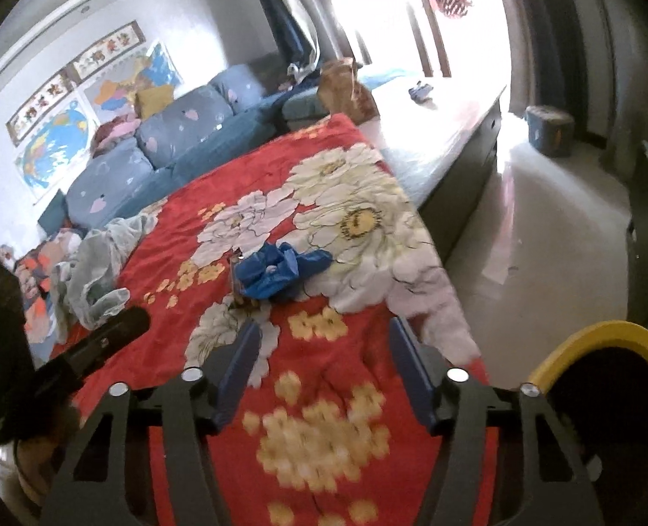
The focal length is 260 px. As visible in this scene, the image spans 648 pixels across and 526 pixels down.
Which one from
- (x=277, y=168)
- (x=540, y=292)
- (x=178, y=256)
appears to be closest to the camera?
(x=178, y=256)

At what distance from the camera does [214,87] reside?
213.1 cm

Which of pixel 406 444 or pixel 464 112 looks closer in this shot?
pixel 406 444

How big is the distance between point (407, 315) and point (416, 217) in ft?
0.36

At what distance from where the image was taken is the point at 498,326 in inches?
26.26

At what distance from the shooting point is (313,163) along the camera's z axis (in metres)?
0.40

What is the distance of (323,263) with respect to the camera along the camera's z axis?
23.1cm

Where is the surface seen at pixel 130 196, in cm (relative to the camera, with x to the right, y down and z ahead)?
(-156.7, -54.1, 167.9)

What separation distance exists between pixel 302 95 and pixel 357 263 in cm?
187.8

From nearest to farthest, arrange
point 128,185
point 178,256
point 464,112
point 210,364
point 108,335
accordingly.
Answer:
point 210,364
point 108,335
point 178,256
point 464,112
point 128,185

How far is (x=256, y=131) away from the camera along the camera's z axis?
71.72 inches

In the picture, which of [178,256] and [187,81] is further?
[187,81]

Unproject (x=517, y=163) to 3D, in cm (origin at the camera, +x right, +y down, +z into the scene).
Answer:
(107.1, -54.5, 109.4)

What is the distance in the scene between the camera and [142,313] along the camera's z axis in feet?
0.46

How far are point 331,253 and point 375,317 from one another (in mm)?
79

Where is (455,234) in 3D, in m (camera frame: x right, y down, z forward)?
(0.463, -0.099, 0.846)

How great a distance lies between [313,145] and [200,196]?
0.846 ft

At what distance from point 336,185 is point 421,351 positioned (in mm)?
269

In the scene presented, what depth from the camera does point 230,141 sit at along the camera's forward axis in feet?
5.68

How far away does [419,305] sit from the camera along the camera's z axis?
177 mm

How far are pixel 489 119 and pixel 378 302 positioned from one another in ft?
3.63

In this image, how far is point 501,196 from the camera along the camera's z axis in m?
0.99

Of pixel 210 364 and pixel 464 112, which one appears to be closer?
pixel 210 364
